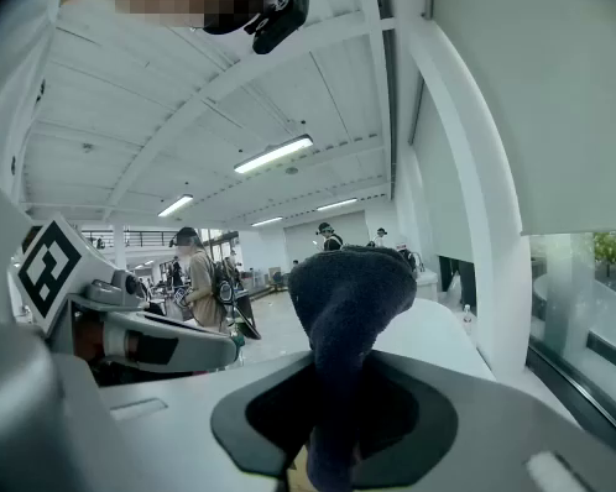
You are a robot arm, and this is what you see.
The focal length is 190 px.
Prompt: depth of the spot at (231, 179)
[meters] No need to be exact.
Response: 3.51 m

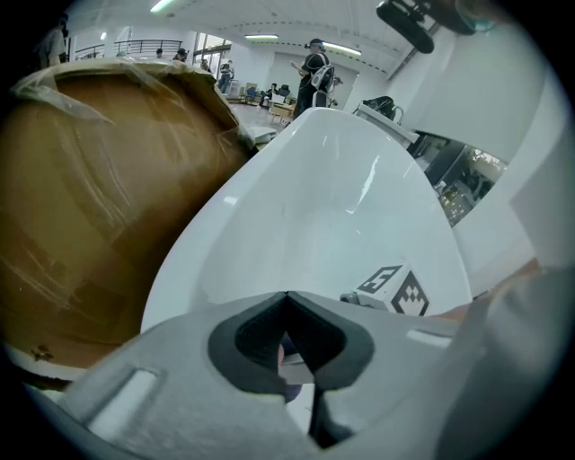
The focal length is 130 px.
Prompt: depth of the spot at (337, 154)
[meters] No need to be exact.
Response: 0.74 m

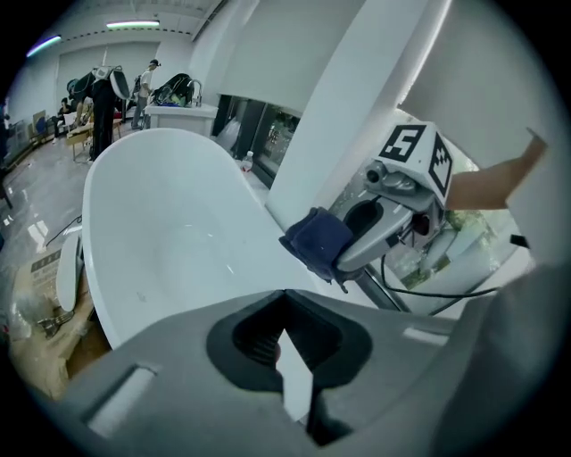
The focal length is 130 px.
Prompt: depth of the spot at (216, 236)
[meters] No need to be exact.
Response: 0.79 m

